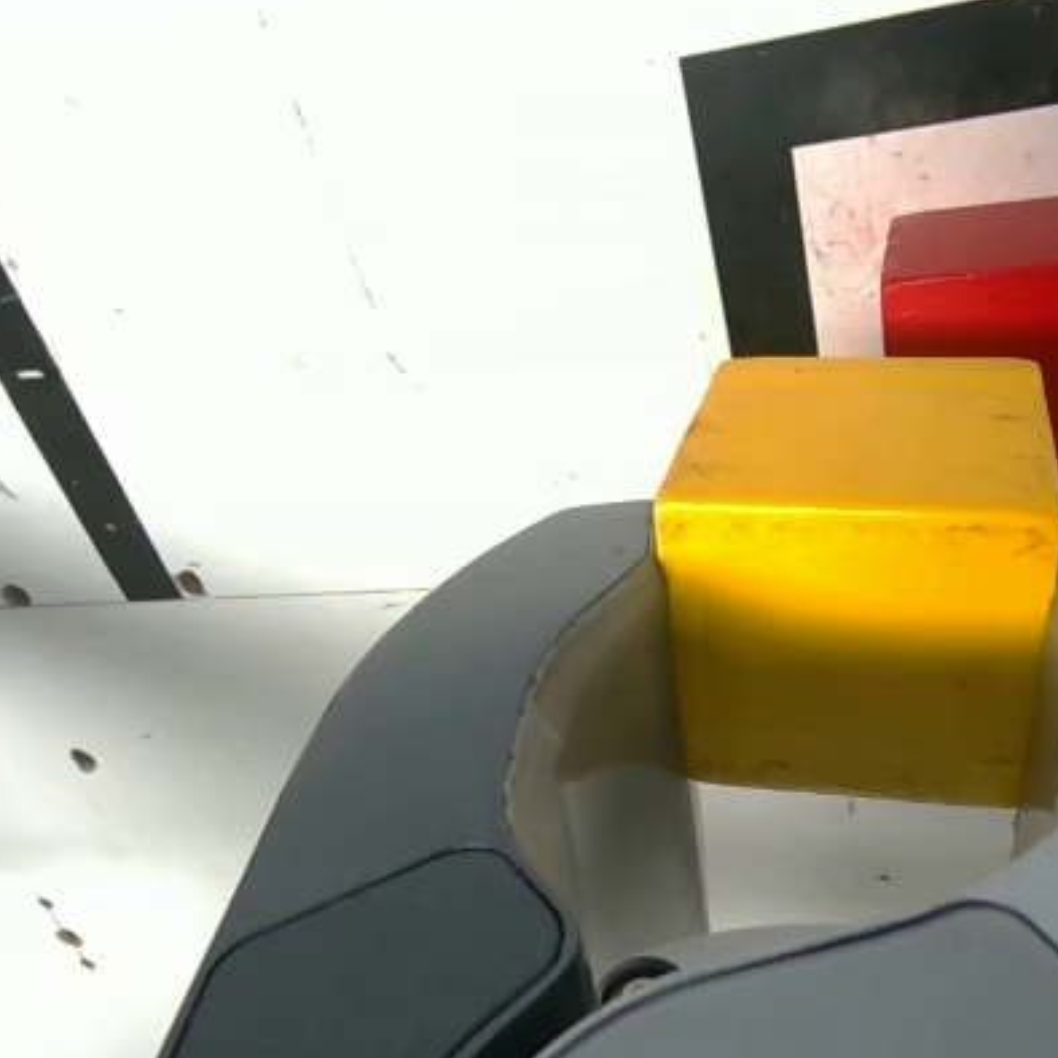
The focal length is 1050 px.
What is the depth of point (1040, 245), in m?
0.166
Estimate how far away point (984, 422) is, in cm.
11.3
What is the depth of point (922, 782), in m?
0.113
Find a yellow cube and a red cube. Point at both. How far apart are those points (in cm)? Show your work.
Yellow cube: pixel (857, 514), depth: about 10.0 cm
Red cube: pixel (1043, 280), depth: about 15.9 cm
Gap in the image plane: about 5.6 cm
Depth gap = 15.9 - 10.0 = 5.9 cm
Total distance = sqrt(gap in the image plane^2 + depth gap^2) = sqrt(5.6^2 + 5.9^2) = 8.1 cm
